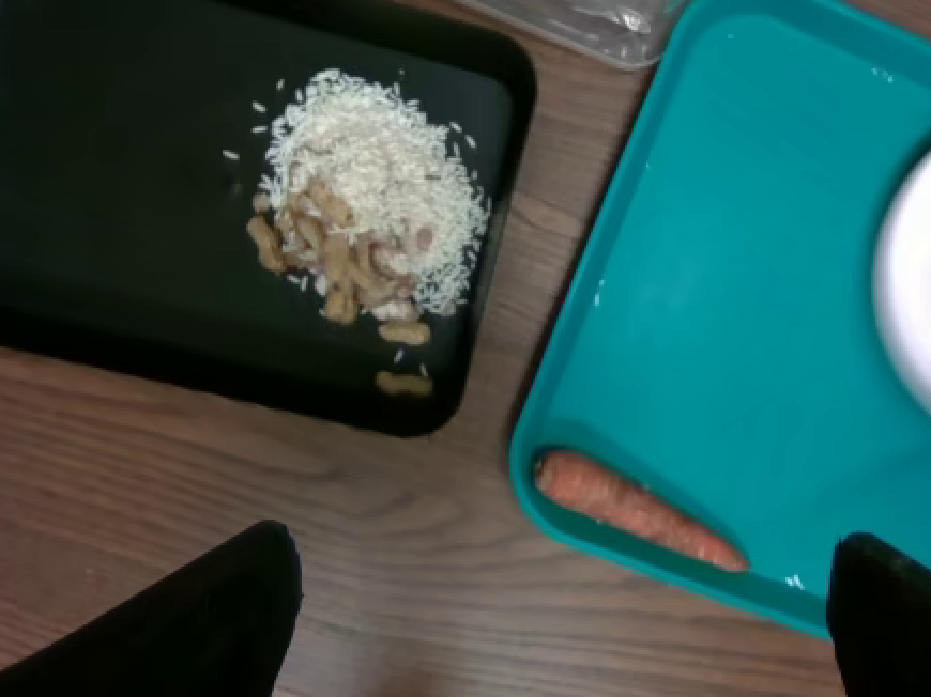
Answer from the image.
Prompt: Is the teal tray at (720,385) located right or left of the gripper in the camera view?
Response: Right

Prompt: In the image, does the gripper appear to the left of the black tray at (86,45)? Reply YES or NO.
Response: NO

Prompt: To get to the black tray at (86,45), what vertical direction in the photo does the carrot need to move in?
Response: Up

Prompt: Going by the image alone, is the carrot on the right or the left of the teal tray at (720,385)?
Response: Left

